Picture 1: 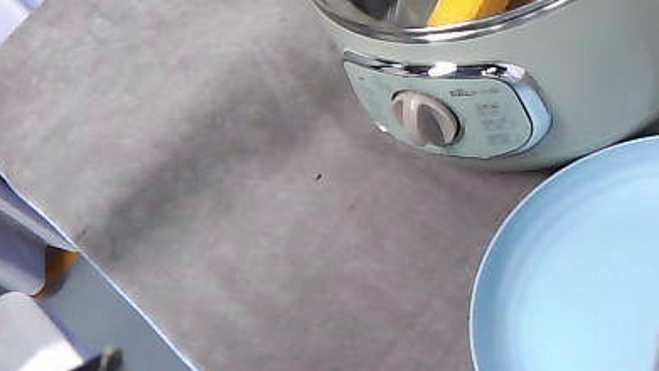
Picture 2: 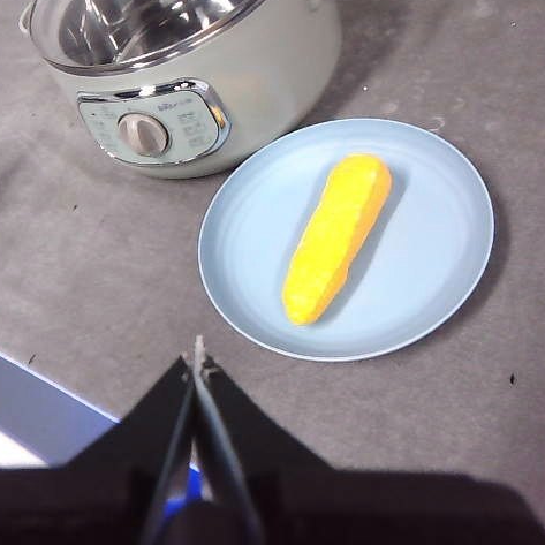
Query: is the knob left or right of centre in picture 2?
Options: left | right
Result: left
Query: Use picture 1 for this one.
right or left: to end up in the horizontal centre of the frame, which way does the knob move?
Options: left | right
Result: left
